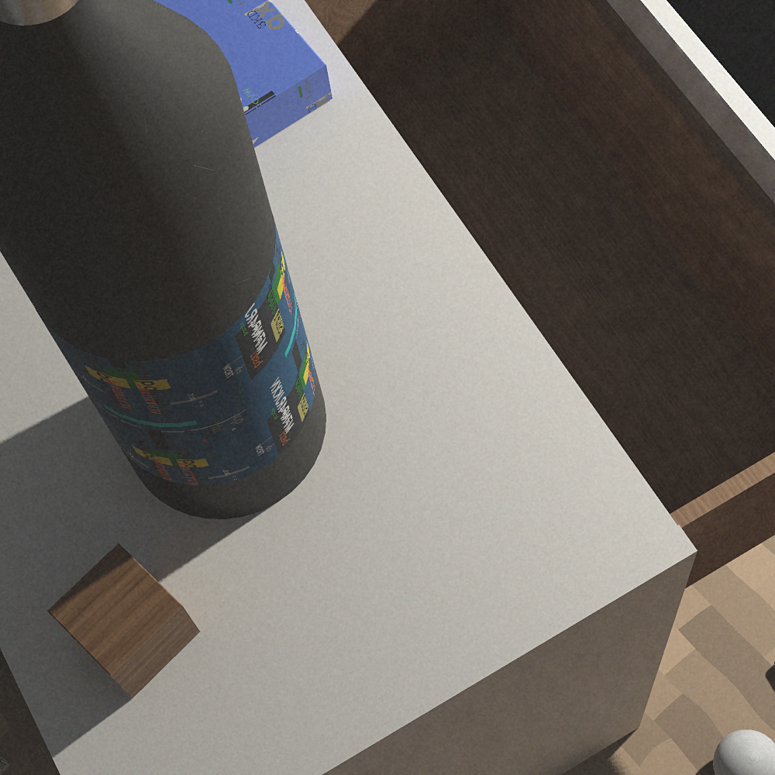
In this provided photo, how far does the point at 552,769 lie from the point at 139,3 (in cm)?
58.9

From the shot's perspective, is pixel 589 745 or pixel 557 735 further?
pixel 589 745

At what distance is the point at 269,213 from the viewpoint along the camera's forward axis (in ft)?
1.691

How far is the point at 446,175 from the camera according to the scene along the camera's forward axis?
0.899 meters

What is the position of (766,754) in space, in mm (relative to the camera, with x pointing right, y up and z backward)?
(217, -210, -882)

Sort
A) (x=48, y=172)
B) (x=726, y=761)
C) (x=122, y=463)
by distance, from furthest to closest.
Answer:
1. (x=726, y=761)
2. (x=122, y=463)
3. (x=48, y=172)

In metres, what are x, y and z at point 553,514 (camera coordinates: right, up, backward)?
(0.069, -0.053, -0.642)

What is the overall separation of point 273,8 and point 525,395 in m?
0.224

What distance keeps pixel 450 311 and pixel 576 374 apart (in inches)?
6.82

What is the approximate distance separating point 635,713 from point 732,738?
61 mm

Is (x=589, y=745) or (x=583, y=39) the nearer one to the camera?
(x=583, y=39)

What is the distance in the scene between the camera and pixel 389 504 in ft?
2.132

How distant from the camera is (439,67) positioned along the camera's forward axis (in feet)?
3.056

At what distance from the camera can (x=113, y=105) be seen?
0.420m

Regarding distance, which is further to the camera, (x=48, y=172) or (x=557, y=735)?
(x=557, y=735)

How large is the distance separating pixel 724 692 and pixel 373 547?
38.0cm

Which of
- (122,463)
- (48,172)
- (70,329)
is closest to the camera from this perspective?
(48,172)

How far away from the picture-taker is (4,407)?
0.683 metres

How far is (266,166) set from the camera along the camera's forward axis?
2.380 ft

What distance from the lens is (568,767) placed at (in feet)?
3.003

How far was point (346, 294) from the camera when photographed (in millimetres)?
693

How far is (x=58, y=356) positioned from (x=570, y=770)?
0.424m

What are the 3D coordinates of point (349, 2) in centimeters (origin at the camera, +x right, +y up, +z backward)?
(-2.1, 21.2, -85.0)
